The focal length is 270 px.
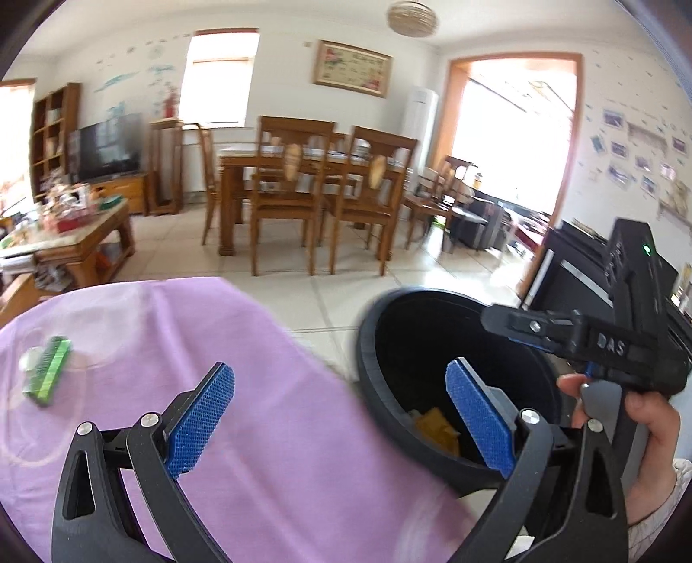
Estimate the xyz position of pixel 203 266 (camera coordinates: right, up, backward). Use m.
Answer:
(-1.024, 0.181, -1.835)

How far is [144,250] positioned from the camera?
187.5 centimetres

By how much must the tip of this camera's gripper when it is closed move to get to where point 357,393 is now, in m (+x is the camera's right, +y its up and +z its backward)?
(0.015, -0.049, -0.079)

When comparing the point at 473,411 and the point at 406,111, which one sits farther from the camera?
the point at 406,111

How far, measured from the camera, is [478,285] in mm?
2405

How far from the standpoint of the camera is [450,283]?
2.316 m

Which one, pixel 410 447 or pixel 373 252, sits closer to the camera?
pixel 410 447

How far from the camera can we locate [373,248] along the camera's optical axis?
261.1 cm

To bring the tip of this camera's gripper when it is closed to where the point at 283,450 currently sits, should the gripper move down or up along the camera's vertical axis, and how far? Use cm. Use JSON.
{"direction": "down", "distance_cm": 7.9}

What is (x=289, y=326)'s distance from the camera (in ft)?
4.864

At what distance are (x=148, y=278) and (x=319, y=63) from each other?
3338 mm

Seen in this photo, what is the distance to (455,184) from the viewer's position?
8.815ft

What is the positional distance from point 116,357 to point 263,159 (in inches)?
60.52

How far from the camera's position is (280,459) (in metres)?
0.159

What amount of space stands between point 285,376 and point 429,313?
25.8cm

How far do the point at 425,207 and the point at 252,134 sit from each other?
94.43 inches

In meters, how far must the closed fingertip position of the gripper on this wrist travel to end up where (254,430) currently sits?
0.103

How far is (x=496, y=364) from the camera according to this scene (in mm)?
370

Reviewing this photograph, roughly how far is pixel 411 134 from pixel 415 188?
0.811 metres

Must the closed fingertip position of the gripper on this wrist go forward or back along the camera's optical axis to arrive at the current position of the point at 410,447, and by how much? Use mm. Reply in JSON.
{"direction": "forward", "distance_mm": 36}

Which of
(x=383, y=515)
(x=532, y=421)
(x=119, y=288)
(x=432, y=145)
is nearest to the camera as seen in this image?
(x=532, y=421)

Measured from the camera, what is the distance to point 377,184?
1.746m

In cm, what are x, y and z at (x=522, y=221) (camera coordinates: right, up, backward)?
(243.8, 93.4, -289.5)

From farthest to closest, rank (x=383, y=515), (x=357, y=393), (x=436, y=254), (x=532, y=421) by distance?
(x=436, y=254)
(x=357, y=393)
(x=383, y=515)
(x=532, y=421)

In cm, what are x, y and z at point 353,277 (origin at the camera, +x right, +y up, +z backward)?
(10.5, 10.5, -206.5)

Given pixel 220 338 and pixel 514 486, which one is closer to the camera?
pixel 514 486

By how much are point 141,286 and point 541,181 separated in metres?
5.385
